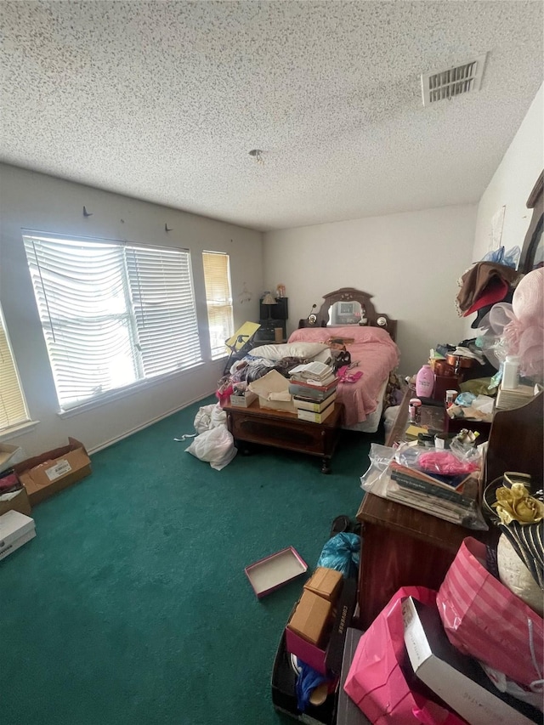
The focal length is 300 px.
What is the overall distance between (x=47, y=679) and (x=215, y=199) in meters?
3.52

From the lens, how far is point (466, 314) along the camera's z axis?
157cm

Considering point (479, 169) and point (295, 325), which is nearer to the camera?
point (479, 169)

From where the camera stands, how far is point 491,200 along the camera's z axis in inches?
104

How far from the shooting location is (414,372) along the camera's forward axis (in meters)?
4.31

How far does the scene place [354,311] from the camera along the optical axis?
4.38 metres

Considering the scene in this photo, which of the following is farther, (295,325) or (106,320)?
(295,325)

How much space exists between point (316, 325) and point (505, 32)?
11.8 ft

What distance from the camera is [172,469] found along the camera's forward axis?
2424 mm

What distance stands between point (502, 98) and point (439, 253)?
8.41 ft

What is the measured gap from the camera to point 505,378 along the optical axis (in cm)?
97

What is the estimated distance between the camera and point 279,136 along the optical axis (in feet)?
5.97

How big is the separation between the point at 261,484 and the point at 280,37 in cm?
237

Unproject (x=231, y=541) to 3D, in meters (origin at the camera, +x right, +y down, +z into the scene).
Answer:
(-0.23, 1.04, 1.72)

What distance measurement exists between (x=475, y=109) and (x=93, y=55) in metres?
1.85

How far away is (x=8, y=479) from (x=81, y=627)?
45.5 inches

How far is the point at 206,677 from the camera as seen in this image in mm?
1132

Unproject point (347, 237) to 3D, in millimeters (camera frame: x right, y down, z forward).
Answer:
(1099, -1825, 4312)

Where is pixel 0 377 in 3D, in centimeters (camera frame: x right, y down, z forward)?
(-199, 11, 216)

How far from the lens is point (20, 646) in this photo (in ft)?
4.11

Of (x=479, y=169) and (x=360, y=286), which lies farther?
(x=360, y=286)

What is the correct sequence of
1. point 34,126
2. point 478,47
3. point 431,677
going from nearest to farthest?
point 431,677 → point 478,47 → point 34,126

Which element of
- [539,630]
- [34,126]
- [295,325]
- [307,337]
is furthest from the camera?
[295,325]
